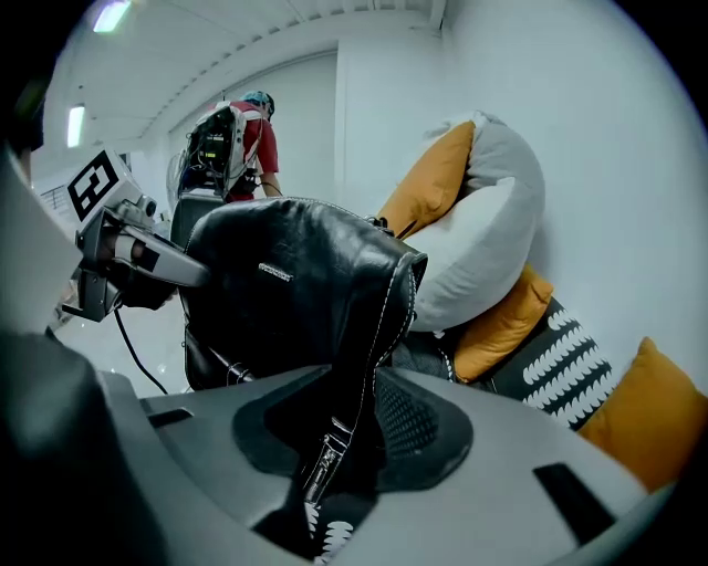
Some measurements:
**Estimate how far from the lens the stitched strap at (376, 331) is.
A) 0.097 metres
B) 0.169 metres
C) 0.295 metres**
A) 0.097 metres

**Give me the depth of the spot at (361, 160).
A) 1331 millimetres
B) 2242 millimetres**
A) 1331 millimetres

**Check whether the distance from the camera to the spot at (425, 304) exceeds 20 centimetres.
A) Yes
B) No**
A) Yes

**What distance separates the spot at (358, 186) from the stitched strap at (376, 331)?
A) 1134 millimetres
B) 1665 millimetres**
B) 1665 millimetres

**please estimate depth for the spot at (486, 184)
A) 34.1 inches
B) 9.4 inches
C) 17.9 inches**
B) 9.4 inches

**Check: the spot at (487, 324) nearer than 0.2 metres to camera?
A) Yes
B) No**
B) No

